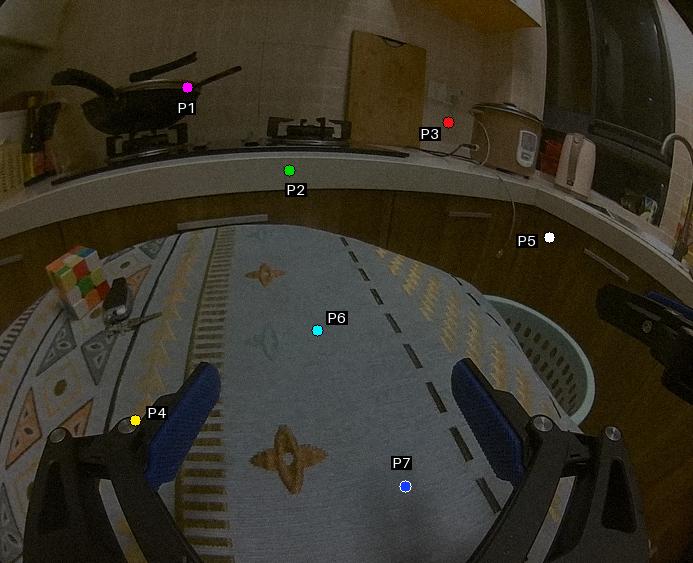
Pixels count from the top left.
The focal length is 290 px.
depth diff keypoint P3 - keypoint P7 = 92.5 cm
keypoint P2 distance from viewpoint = 39.9 cm
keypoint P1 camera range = 44.0 cm
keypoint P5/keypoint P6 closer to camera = Keypoint P6
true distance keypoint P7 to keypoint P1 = 71.1 cm
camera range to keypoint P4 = 6.1 cm
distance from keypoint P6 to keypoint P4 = 17.8 cm
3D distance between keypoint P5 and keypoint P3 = 71.3 cm
